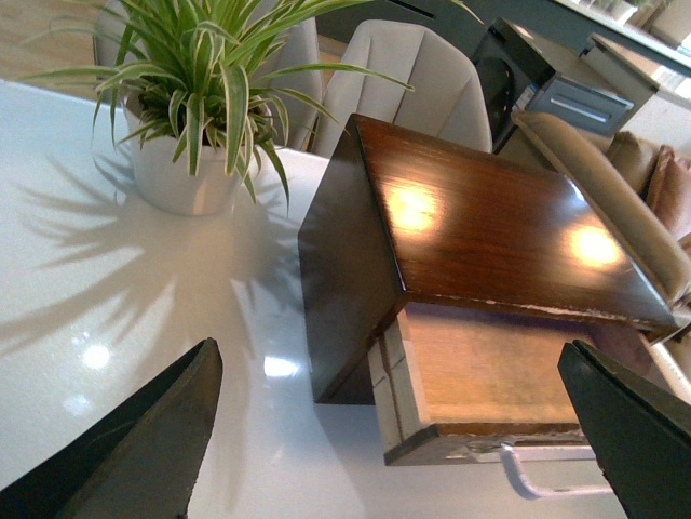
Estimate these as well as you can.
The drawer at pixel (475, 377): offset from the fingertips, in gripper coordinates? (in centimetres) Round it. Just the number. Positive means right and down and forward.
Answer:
(12, 23, 23)
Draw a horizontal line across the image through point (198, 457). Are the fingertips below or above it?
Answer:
Above
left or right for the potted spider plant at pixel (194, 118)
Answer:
left
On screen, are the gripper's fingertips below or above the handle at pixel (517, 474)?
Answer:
Above
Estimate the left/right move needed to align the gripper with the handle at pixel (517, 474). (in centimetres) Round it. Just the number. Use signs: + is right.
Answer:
12
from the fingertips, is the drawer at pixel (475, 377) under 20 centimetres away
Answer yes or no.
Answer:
No
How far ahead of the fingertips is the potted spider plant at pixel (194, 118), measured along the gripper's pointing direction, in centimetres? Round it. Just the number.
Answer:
33
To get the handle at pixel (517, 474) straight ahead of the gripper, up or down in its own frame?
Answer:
down
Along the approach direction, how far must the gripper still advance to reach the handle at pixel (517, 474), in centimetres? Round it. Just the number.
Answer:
12
